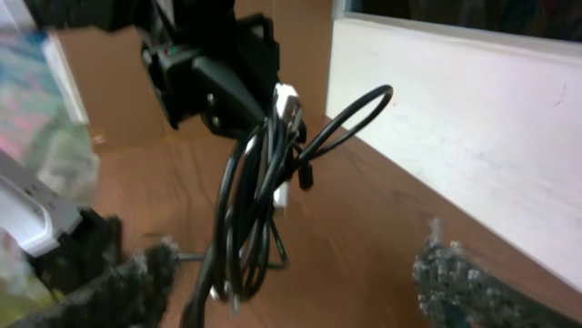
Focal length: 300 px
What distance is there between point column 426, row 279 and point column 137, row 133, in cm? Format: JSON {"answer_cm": 99.7}
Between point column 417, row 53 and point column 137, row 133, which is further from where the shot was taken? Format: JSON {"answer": "point column 137, row 133"}
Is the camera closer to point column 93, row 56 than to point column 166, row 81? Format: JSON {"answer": false}
